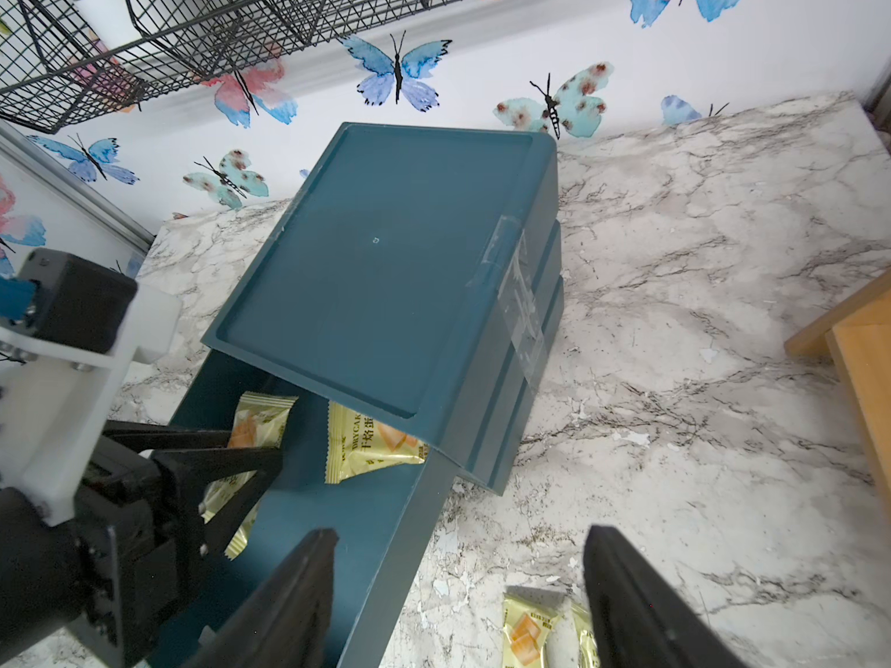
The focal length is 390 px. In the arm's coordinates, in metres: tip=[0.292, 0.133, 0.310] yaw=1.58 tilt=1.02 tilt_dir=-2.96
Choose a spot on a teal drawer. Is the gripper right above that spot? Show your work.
Teal drawer: at (402, 530)
Where the gripper would land: (541, 575)
Gap right in the picture ≈ -0.055 m
Gap up in the picture ≈ 0.016 m
Picture right, in the arm's axes = (cos(yaw), sin(yaw)) = (cos(1.58), sin(1.58)) = (-0.009, 1.000)
Picture up, in the arm's axes = (-sin(yaw), cos(yaw)) = (-1.000, -0.009)
Move = gap right × picture right + gap up × picture up = -0.055 × (-0.009, 1.000) + 0.016 × (-1.000, -0.009) = (-0.016, -0.055) m
New position = tip + move = (0.292, 0.133) + (-0.016, -0.055) = (0.276, 0.078) m
Length of the move = √((-0.016)² + (-0.055)²) = 0.057 m
Lined up (within 0.02 m)? 0.057 ≥ 0.02, so no
